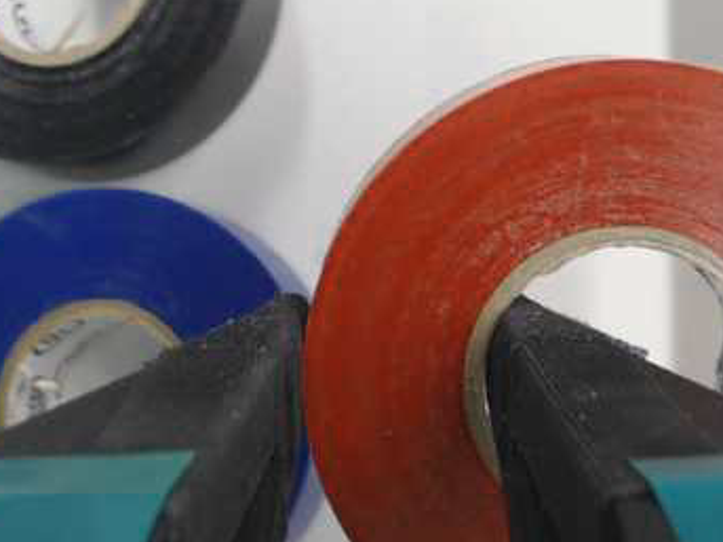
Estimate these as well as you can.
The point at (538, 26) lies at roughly 9.2 inches from the camera.
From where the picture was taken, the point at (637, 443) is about 3.7 inches away.
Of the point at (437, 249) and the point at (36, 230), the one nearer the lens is the point at (437, 249).
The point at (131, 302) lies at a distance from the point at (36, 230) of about 0.8 inches.
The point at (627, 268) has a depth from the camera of 8.9 inches.
